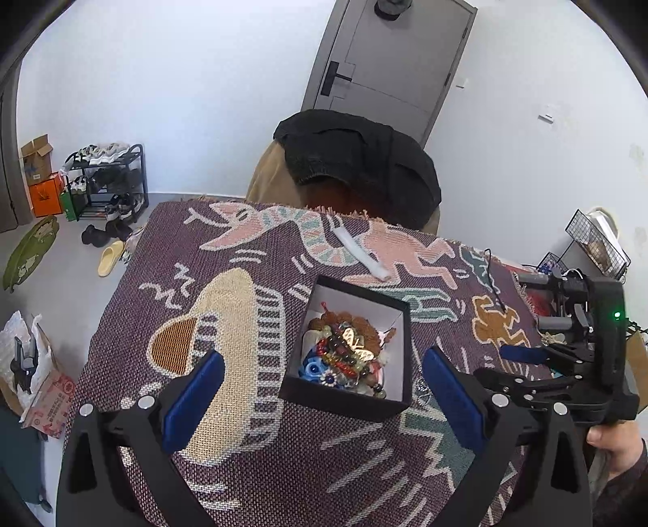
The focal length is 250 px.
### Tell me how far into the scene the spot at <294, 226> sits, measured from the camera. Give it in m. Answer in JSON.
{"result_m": 0.383}

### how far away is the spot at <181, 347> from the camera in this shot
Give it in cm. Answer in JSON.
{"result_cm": 21.1}

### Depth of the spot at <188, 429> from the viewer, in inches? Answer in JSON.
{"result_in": 2.7}

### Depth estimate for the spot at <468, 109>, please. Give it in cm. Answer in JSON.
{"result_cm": 104.2}

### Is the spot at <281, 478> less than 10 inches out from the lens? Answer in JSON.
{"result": true}

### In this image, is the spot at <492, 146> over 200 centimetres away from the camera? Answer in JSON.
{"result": false}

